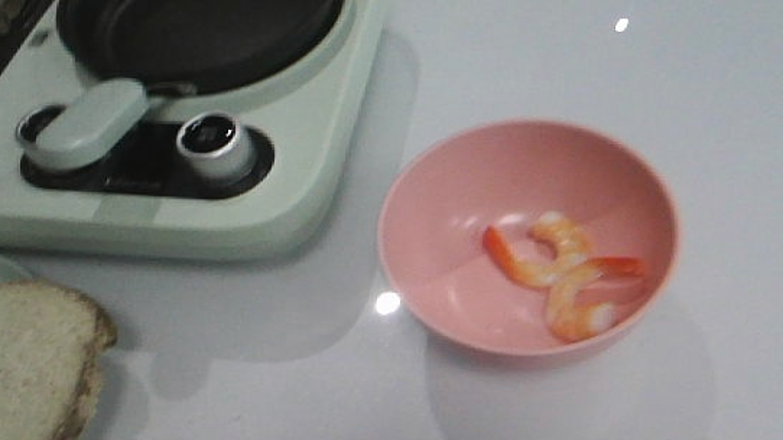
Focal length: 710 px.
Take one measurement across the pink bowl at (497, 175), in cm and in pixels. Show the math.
Actual size ≈ 12.6 cm
Opposite edges: (379, 238), (678, 238)
Size in pixels = 678 - 379 = 299 px
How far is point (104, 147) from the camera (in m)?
0.31
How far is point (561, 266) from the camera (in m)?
0.34
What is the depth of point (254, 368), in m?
0.35
